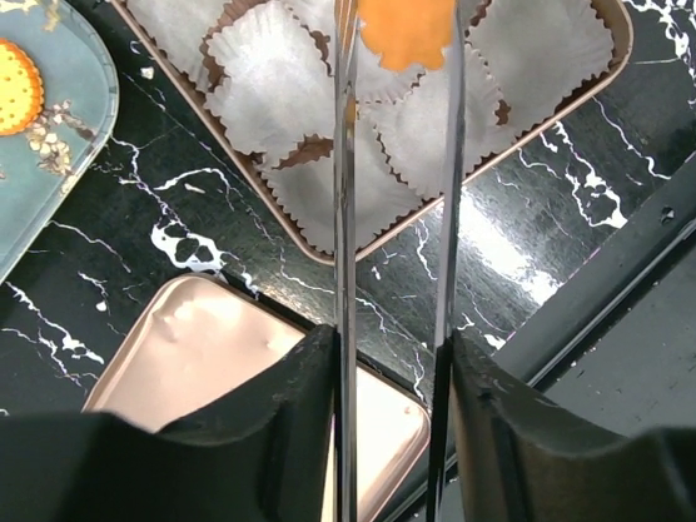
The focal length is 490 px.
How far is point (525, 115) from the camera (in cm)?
25.3
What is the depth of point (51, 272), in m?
0.279
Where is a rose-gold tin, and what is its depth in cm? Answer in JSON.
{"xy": [202, 339], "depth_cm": 29.1}
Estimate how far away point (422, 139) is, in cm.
25.4
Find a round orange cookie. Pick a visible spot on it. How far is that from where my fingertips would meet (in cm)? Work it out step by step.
Where the fingertips would meet: at (396, 335), depth ≈ 14.9 cm
Round orange cookie: at (20, 80), depth ≈ 24.2 cm
Ahead = object depth − fingertip depth = 24.2 − 14.9 = 9.3 cm
Right of the fingertips ≈ -19.0 cm
Down from the fingertips ≈ -11.5 cm
Straight-line distance = √(ahead² + right² + down²) = √(9.3² + (-19.0)² + (-11.5)²) = 24.1 cm
